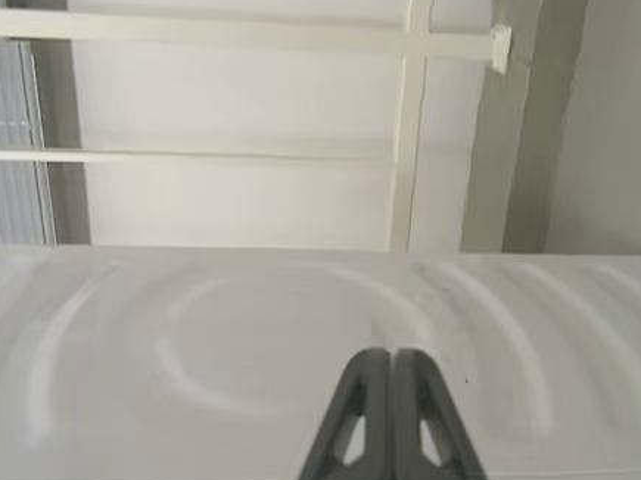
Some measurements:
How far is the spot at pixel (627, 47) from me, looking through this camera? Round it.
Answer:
Maybe 93 cm.
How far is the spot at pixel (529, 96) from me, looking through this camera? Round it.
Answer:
Maybe 105 cm.
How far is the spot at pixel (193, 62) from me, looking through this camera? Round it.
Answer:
Maybe 107 cm.
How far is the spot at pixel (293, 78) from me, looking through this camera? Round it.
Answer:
Maybe 109 cm.
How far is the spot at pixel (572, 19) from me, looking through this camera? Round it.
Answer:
Maybe 101 cm.
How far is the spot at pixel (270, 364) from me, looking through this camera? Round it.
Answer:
Maybe 53 cm.
